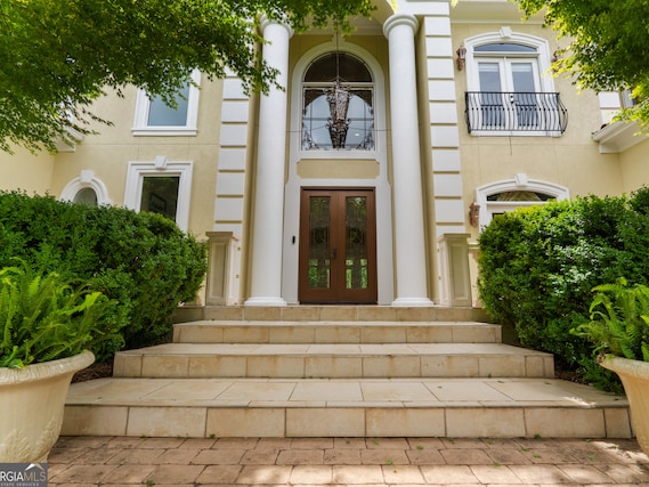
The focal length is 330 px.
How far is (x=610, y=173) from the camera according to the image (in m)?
6.50

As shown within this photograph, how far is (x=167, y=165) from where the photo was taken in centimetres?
690

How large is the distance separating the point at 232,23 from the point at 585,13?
3518 mm

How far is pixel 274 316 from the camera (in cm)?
461

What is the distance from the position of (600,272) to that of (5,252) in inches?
193

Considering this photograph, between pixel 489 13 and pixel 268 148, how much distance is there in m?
5.97

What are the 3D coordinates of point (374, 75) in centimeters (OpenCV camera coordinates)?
(121, -398, 775)

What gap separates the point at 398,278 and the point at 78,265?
4.37 meters

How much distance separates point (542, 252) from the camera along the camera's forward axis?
308 cm

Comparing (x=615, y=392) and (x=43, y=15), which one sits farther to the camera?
(x=43, y=15)

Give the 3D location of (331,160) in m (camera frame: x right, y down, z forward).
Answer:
(0.17, -1.86, 7.33)

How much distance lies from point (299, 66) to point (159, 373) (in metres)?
7.19

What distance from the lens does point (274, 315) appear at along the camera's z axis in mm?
4609

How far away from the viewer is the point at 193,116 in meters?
7.01

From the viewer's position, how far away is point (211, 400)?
7.98 feet

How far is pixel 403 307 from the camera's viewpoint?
4595 millimetres

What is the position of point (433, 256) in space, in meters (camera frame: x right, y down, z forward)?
(2.05, 0.24, 6.02)

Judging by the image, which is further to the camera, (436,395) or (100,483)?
(436,395)

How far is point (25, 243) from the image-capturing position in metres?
2.83

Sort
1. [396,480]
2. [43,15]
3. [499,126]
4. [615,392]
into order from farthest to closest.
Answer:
[499,126], [43,15], [615,392], [396,480]

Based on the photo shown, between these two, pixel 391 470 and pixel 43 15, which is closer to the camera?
pixel 391 470

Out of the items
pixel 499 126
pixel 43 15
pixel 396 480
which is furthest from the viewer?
pixel 499 126

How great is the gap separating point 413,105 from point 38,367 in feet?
20.2
